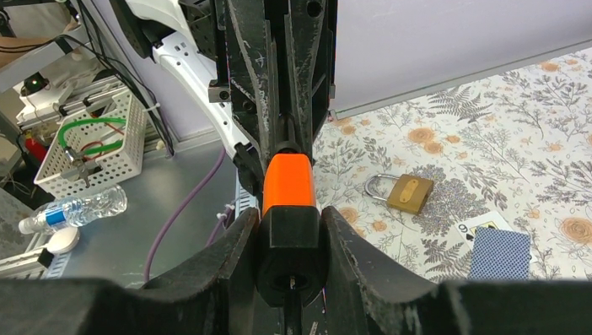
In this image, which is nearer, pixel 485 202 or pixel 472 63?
pixel 485 202

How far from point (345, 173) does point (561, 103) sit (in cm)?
38.9

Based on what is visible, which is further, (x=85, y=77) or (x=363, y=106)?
(x=85, y=77)

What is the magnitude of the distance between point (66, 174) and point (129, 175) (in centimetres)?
12.1

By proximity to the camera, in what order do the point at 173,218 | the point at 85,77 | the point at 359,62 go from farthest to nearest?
the point at 85,77 → the point at 359,62 → the point at 173,218

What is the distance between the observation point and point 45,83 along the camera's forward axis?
4.062ft

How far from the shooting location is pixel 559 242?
1.480ft

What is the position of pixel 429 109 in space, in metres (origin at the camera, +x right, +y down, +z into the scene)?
(0.259, -0.113, 0.709)

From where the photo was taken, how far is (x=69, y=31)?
666 millimetres

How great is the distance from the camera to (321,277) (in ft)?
0.372

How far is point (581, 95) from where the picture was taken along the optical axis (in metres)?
0.625

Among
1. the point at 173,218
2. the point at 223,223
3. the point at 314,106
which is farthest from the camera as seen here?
the point at 173,218

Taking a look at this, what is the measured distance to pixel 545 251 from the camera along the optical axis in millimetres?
448

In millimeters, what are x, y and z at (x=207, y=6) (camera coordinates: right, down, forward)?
(-78, -143, 322)

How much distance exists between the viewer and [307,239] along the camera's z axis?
0.108 metres

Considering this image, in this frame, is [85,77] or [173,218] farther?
[85,77]

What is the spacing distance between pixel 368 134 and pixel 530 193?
0.288 m

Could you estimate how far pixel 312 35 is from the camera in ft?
0.568

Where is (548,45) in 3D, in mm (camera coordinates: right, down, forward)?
(567, -275, 817)

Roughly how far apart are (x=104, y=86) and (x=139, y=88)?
575 millimetres

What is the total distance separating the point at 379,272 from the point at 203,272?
3.9 cm

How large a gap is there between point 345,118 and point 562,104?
14.95 inches

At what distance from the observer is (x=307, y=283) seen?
11.4 cm
